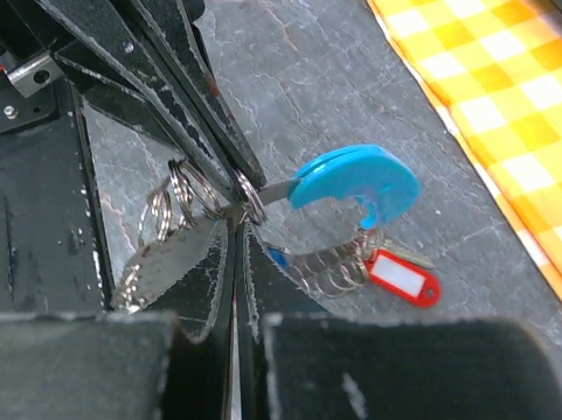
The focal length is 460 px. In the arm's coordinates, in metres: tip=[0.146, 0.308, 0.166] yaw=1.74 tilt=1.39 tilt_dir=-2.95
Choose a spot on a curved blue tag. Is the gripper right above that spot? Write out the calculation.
Curved blue tag: pixel (363, 173)
Spot straight below the gripper: (237, 232)
Error right in the image ≈ 0.044 m
Error up in the image ≈ 0.023 m
Image right, in the arm's axes = (cos(yaw), sin(yaw)) = (cos(1.74), sin(1.74)) = (-0.168, 0.986)
Image up, in the arm's axes = (-sin(yaw), cos(yaw)) = (-0.986, -0.168)
Move = error right × image right + error up × image up = 0.044 × (-0.168, 0.986) + 0.023 × (-0.986, -0.168) = (-0.030, 0.040) m
Goal = tip + move = (0.146, 0.308) + (-0.030, 0.040) = (0.116, 0.348) m
Distance to move = √((-0.030)² + 0.040²) = 0.050 m
Lined up (within 0.02 m)? 0.050 ≥ 0.02, so no
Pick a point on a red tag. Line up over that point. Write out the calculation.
Red tag: pixel (397, 275)
Spot straight below the gripper: (237, 232)
Error right in the image ≈ 0.079 m
Error up in the image ≈ 0.024 m (as if seen from straight overhead; perspective puts the point's pixel below the landing spot)
Image right, in the arm's axes = (cos(yaw), sin(yaw)) = (cos(1.74), sin(1.74)) = (-0.168, 0.986)
Image up, in the arm's axes = (-sin(yaw), cos(yaw)) = (-0.986, -0.168)
Move = error right × image right + error up × image up = 0.079 × (-0.168, 0.986) + 0.024 × (-0.986, -0.168) = (-0.037, 0.074) m
Goal = tip + move = (0.146, 0.308) + (-0.037, 0.074) = (0.109, 0.382) m
Distance to move = √((-0.037)² + 0.074²) = 0.083 m
Lined up before moving (within 0.02 m)? 0.083 ≥ 0.02, so no
